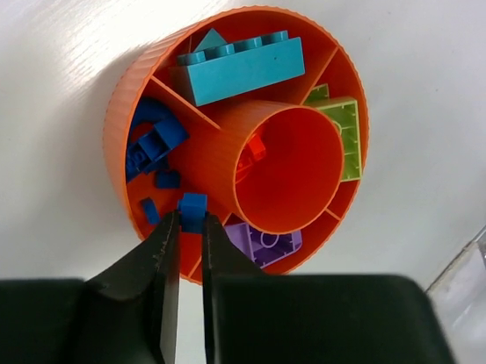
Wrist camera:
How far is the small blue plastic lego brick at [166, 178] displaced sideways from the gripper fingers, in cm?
left 2.0 cm
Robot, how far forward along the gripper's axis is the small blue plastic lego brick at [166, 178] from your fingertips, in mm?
62 mm
